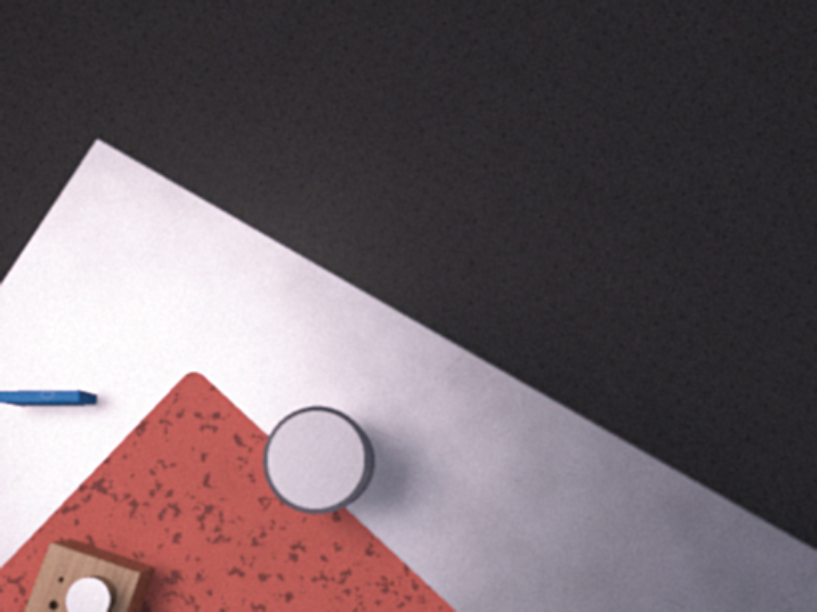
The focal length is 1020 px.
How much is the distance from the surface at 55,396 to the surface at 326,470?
22.7 centimeters

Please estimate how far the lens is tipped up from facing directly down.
10 degrees

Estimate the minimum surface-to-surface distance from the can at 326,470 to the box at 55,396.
15.3 centimeters

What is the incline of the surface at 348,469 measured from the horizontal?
0 degrees

